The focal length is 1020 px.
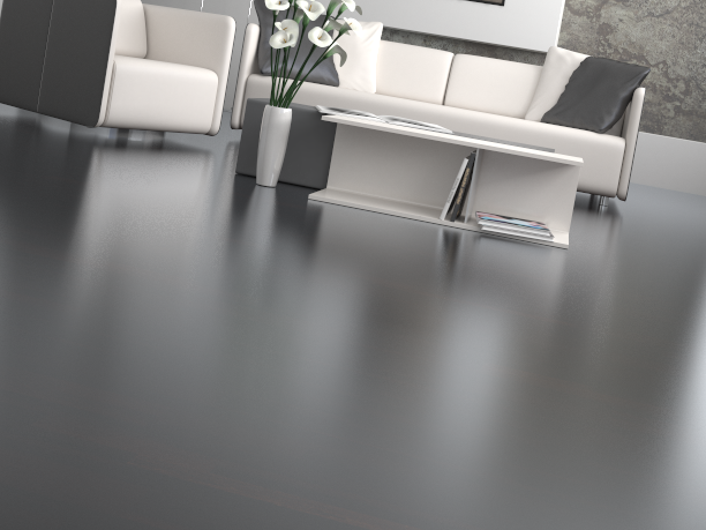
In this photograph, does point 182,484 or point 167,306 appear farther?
point 167,306

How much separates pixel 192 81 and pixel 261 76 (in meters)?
0.85

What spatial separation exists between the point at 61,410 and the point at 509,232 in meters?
2.45

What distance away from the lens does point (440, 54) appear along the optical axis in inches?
239

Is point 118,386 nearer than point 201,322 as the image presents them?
Yes

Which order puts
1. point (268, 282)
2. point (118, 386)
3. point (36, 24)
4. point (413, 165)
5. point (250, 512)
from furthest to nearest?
1. point (36, 24)
2. point (413, 165)
3. point (268, 282)
4. point (118, 386)
5. point (250, 512)

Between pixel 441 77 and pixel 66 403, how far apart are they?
4.87 m

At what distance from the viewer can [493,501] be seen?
1342 mm

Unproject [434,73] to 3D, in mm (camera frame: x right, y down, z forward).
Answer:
(490, -1151, 6032)

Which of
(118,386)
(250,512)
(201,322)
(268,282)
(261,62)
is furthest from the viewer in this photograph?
(261,62)

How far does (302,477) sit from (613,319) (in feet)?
4.75

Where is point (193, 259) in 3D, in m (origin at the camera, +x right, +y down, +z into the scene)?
(-0.38, -0.02, 2.45)

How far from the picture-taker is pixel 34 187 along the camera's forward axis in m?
3.06

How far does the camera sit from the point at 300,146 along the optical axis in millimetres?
4103

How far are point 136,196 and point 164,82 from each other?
1680 millimetres

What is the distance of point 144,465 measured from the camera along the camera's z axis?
4.19ft

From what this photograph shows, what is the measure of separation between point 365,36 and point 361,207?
8.50ft

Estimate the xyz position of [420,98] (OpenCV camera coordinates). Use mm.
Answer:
(405, -995, 6030)

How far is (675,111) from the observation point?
7.72 meters

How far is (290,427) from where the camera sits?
1.48 m

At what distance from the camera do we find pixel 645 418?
1.80 m

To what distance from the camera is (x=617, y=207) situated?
550cm

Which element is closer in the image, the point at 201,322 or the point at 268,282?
the point at 201,322
